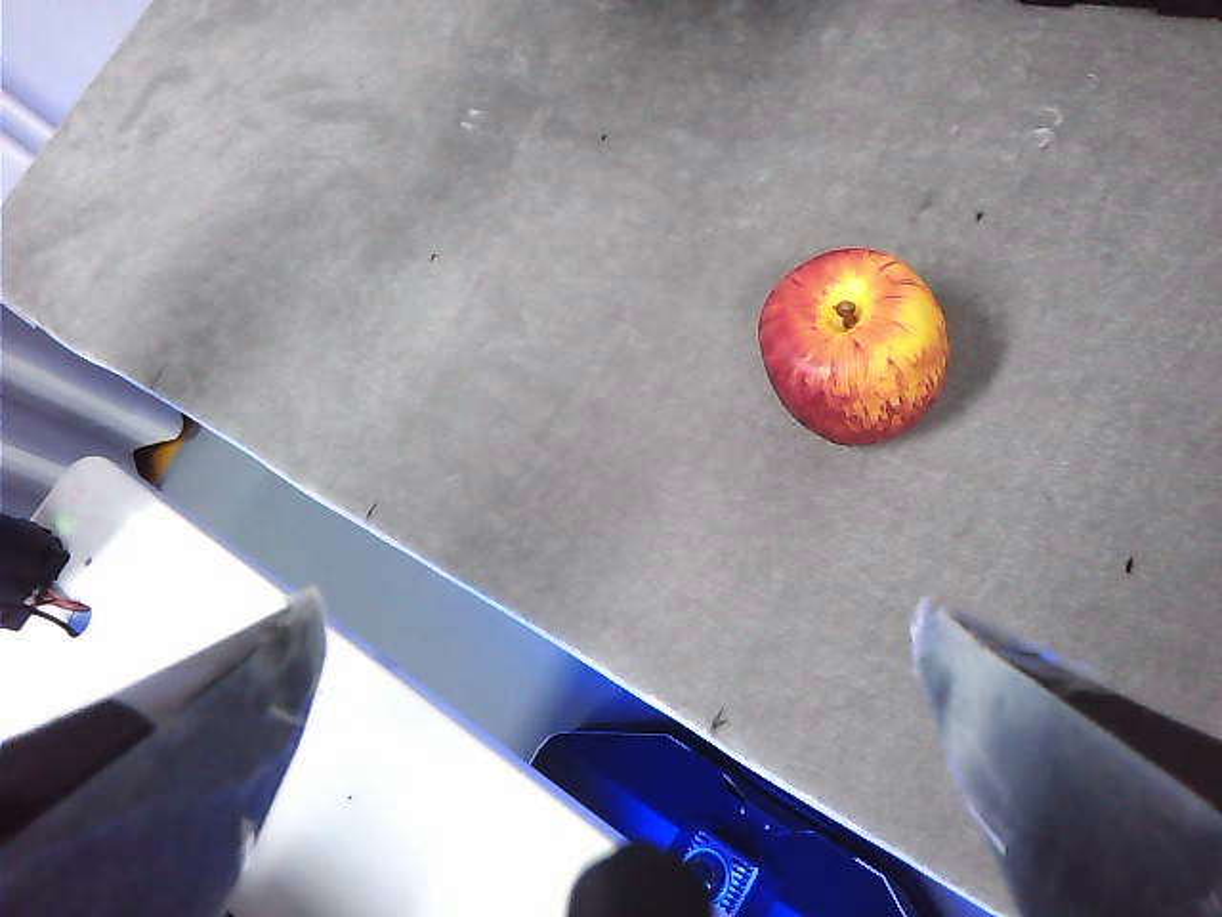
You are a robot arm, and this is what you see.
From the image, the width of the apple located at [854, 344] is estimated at 6.6 cm.
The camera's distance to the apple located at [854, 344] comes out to 31.2 cm.
